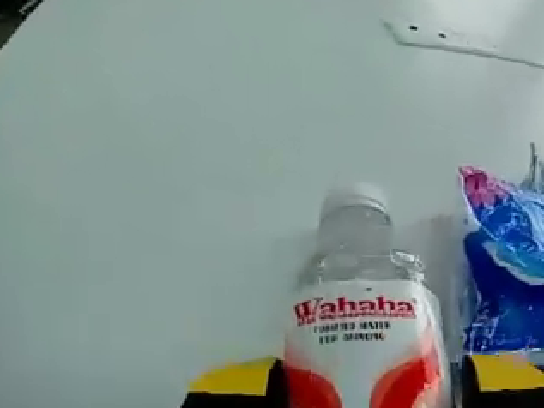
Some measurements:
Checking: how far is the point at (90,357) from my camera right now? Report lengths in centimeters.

Looks like 14.2 cm.

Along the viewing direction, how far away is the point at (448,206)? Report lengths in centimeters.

Approximately 19.7 cm.

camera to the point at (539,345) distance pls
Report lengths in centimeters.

I'd estimate 12.2 cm.

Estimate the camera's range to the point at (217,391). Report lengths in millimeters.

Estimated at 88 mm.

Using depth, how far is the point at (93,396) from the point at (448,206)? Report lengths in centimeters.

Roughly 21.7 cm in a straight line.

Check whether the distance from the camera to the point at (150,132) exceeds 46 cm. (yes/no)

no

